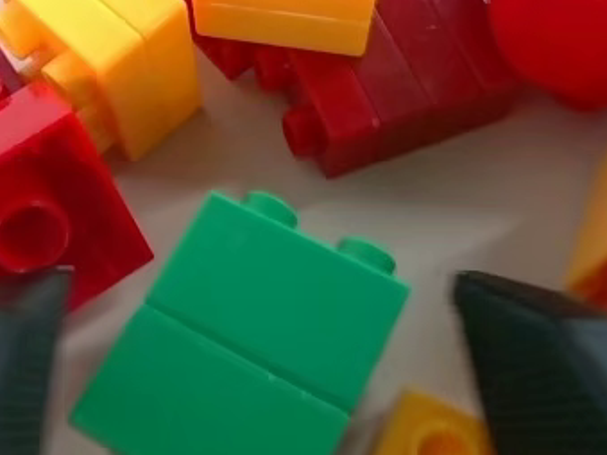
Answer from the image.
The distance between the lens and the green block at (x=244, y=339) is 0.09 meters.
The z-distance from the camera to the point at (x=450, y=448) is 0.09 meters.
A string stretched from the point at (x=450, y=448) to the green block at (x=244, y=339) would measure 0.03 meters.
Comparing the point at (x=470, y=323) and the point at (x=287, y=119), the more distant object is the point at (x=287, y=119).
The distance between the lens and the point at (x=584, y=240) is 0.11 meters.
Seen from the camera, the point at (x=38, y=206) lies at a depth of 0.10 meters.
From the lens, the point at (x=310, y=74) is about 0.12 meters away.
